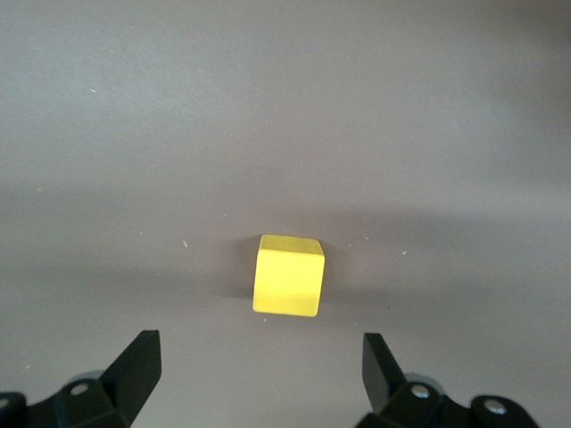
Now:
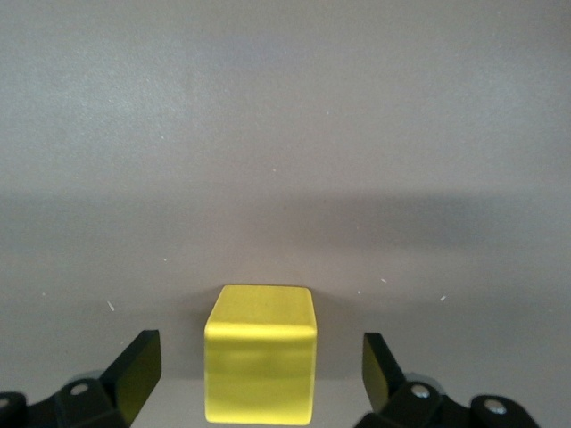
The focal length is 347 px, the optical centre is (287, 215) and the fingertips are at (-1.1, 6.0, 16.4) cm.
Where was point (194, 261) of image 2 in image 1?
[243, 217]
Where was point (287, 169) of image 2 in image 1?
[310, 162]
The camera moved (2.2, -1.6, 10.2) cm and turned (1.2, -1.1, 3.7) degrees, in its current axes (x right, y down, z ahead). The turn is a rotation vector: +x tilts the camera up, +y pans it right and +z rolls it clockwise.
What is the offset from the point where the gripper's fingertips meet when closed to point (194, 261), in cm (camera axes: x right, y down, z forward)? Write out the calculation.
Match in image 1: (243, 217)
Lens distortion: small
With the camera's turn undone = (243, 217) rotated by (-1.2, 1.1, -3.7) degrees = (250, 227)
Shift in x = 250 - 194 = 56 px
Pixels from centre = 250 - 287 = -37 px
Depth = (focal length · move right - pixels from centre · move ahead) / shift = (347 · 2.2 - (-37) · 10.2) / 56 = (763.4 - (-377.4)) / 56 = 1140.8 / 56 = 20.4 cm
Right of the camera = (x - centre x) · depth / focal length = (194 - 287) · 20.4 / 347 = -5.5 cm
Down from the camera = (y - centre y) · depth / focal length = (261 - 215) · 20.4 / 347 = 2.7 cm
Offset = (right, down, depth) - fingertips = (-5.5, 2.7, 20.4) - (-1.1, 6.0, 16.4) = (-4.4, -3.3, 4.0) cm
Would closing now pinch that exact spot? no
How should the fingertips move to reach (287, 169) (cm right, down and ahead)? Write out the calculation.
Match in image 1: (310, 162)
Lens distortion: small
With the camera's turn undone = (310, 162) rotated by (-1.2, 1.1, -3.7) degrees = (313, 168)
Shift in x = 313 - 287 = 26 px
Pixels from centre = 313 - 287 = 26 px
Depth = (focal length · move right - pixels from centre · move ahead) / shift = (347 · 2.2 - 26 · 10.2) / 26 = (763.4 - 265.2) / 26 = 498.2 / 26 = 19.2 cm
Right of the camera = (x - centre x) · depth / focal length = (287 - 287) · 19.2 / 347 = 0.0 cm
Down from the camera = (y - centre y) · depth / focal length = (169 - 215) · 19.2 / 347 = -2.5 cm
Offset = (right, down, depth) - fingertips = (0.0, -2.5, 19.2) - (-1.1, 6.0, 16.4) = (1.1, -8.5, 2.8) cm
Would closing now pinch that exact spot? no
